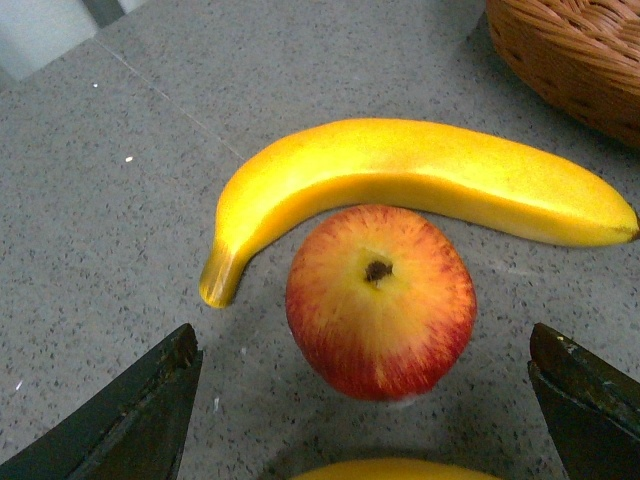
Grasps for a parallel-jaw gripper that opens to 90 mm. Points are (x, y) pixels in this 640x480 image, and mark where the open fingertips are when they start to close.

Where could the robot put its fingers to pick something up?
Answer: [[269, 300], [494, 329]]

